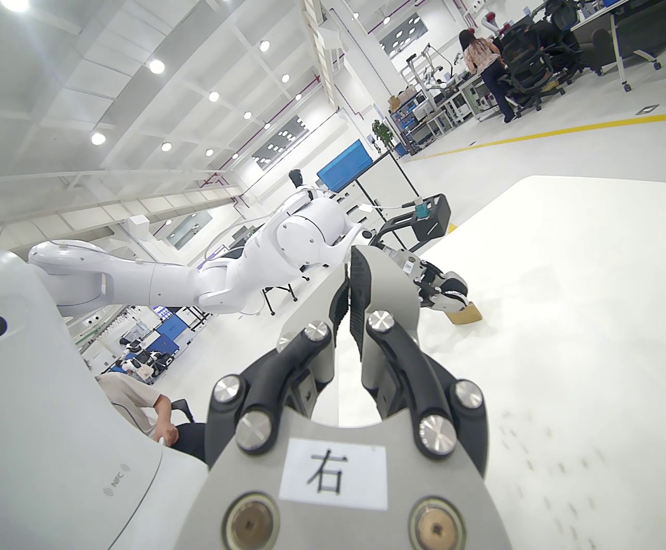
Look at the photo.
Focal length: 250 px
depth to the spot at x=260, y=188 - 510 cm
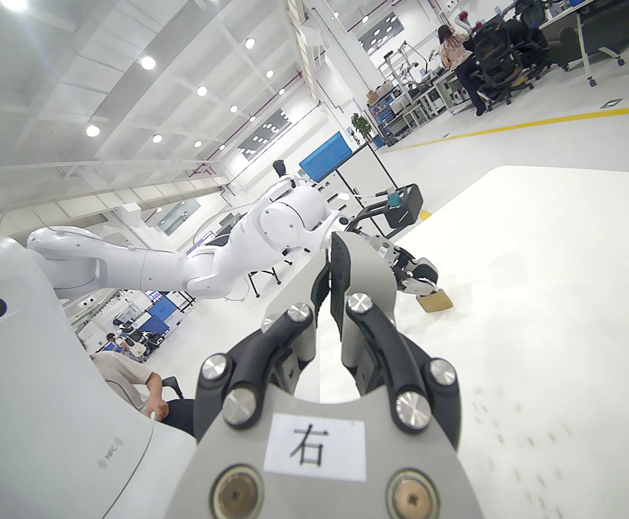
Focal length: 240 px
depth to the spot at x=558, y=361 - 21 cm
